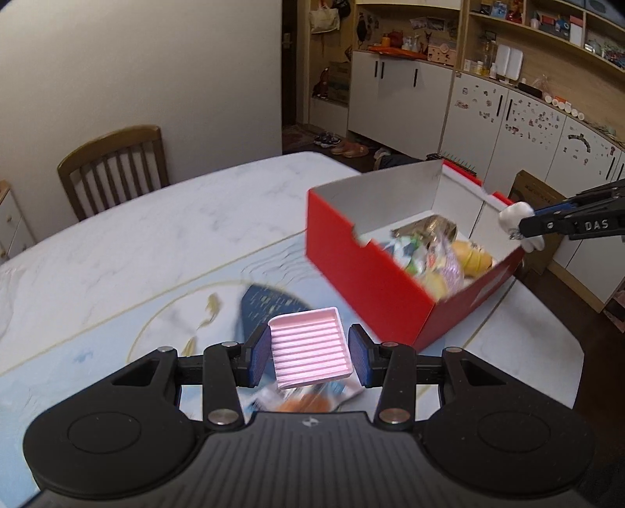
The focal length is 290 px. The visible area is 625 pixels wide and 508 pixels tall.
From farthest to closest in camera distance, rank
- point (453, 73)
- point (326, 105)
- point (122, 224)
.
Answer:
point (326, 105) > point (453, 73) > point (122, 224)

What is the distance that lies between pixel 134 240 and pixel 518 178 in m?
1.844

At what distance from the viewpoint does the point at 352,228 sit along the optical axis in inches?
11.68

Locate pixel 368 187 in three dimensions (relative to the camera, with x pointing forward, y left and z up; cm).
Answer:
(40.1, -8.3, 10.3)

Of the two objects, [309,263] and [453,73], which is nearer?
[309,263]

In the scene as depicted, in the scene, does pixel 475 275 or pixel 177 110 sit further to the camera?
pixel 177 110

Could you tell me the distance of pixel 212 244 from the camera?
0.434 meters

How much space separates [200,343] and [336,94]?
9.163 feet

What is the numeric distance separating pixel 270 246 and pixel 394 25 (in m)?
2.671

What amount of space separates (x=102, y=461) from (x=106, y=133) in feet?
4.012

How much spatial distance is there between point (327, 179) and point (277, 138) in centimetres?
91.3

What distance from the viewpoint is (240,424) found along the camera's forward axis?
58mm

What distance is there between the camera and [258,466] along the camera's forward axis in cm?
4.5

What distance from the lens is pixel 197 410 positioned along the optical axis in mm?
248

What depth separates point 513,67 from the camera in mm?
1286

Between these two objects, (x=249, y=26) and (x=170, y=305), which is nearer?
(x=170, y=305)

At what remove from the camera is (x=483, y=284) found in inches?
10.79

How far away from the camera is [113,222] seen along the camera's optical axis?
47.4 cm

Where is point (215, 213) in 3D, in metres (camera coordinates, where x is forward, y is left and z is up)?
(0.496, 0.167, 0.083)

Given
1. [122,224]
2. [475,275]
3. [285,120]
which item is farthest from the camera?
[285,120]

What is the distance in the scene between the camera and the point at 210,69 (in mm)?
958

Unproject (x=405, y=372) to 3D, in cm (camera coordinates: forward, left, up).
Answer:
(8.1, -2.9, -3.4)

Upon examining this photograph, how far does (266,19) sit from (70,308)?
1.273 metres
